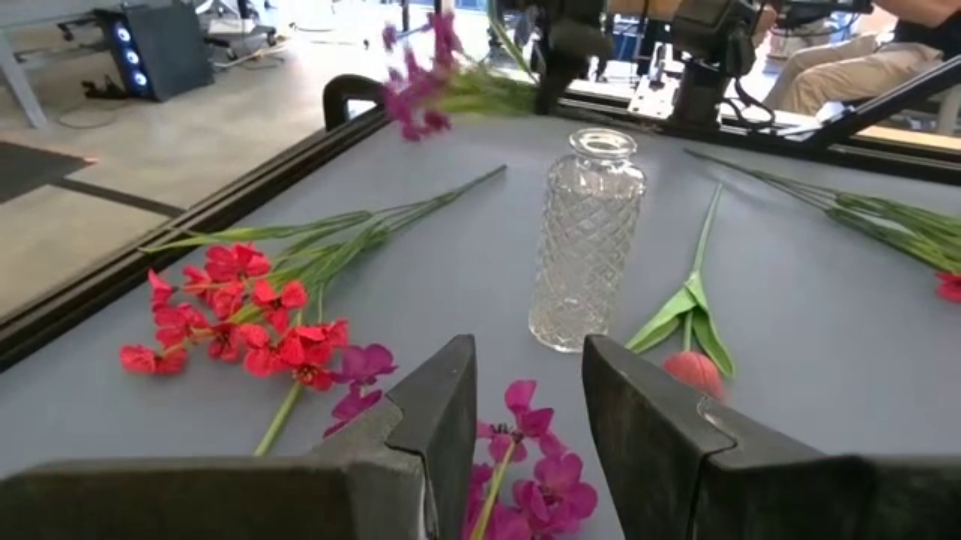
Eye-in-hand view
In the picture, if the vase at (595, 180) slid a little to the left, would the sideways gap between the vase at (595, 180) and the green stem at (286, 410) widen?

no

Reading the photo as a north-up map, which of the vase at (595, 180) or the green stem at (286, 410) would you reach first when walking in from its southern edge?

the green stem

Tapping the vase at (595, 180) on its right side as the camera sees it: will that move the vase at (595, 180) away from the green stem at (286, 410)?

no

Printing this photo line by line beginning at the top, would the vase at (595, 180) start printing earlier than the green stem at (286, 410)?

yes

